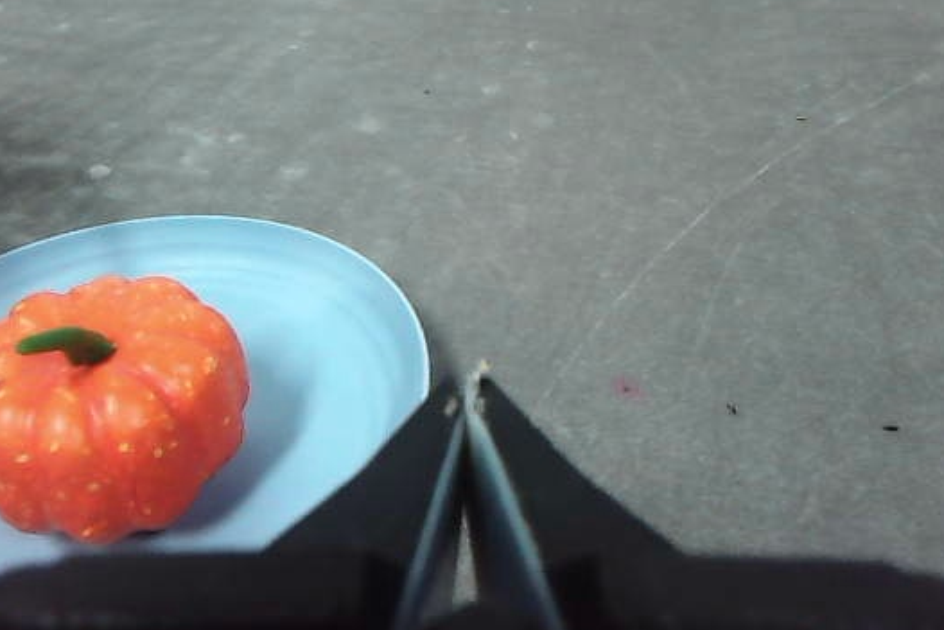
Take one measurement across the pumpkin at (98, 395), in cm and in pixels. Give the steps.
Actual size ≈ 7.6 cm
Edge pixels: (72, 290), (132, 532)
Size in pixels = √((132 − 72)² + (532 − 290)²) = 249 px
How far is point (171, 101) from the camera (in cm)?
49.6
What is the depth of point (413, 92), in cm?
50.6
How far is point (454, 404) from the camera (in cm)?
11.4
